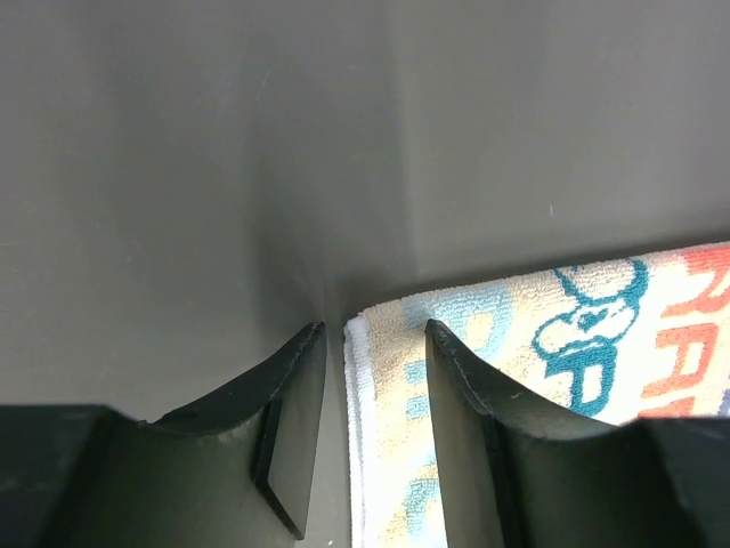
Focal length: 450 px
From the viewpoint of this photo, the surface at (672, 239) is 18.8 centimeters away.
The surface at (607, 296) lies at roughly 17.7 centimeters from the camera.
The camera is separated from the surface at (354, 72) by 12.4 centimeters.
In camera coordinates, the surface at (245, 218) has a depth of 12.9 centimeters.
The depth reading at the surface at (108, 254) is 12.0 centimeters.
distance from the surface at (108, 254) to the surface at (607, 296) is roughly 17.6 centimeters
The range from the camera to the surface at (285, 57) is 11.7 centimeters.
